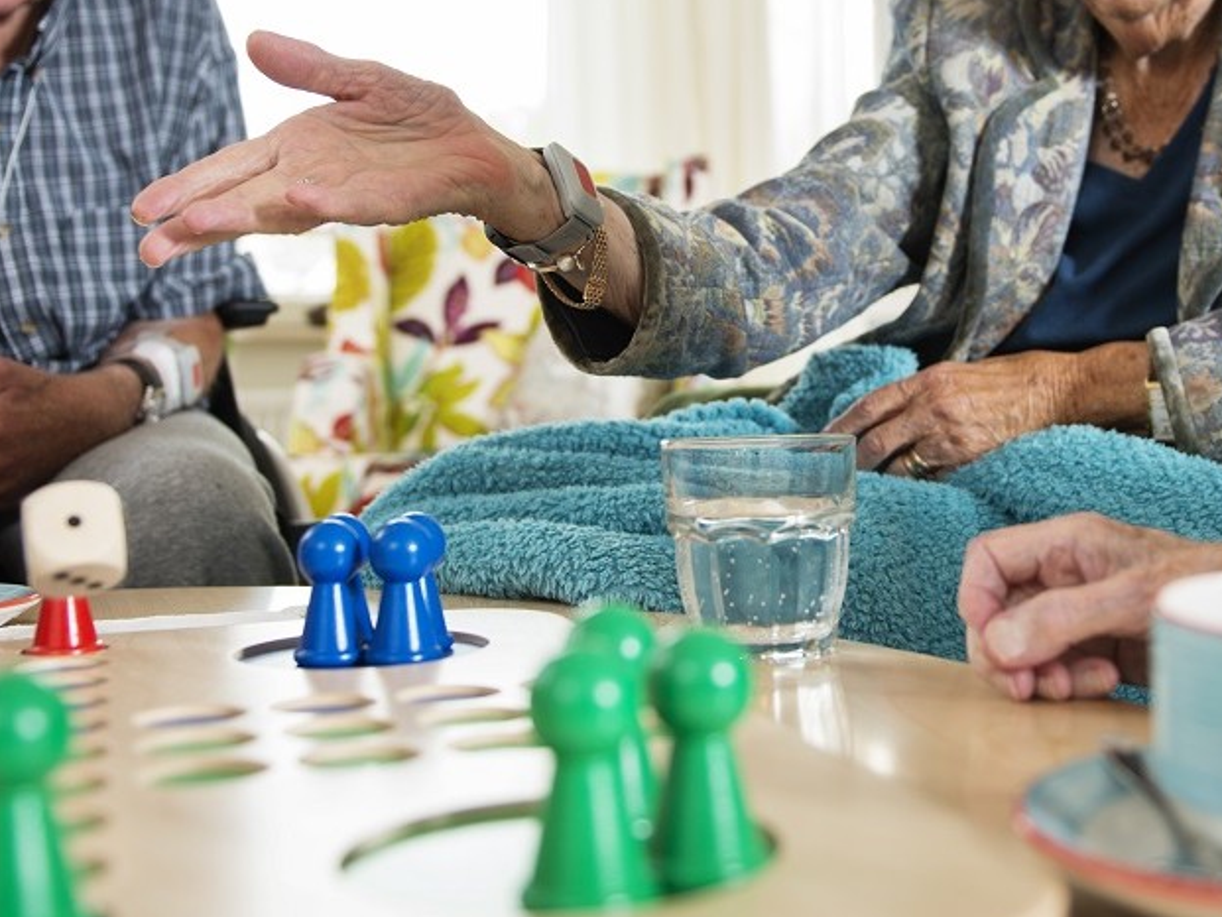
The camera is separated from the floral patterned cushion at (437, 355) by 268 cm.
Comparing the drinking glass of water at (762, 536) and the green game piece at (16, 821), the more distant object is the drinking glass of water.
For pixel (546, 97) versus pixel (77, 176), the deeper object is pixel (546, 97).
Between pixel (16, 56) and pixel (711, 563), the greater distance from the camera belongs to pixel (16, 56).
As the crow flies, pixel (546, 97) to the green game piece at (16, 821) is 270 cm.
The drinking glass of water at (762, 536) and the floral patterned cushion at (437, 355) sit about 179 cm from each other.
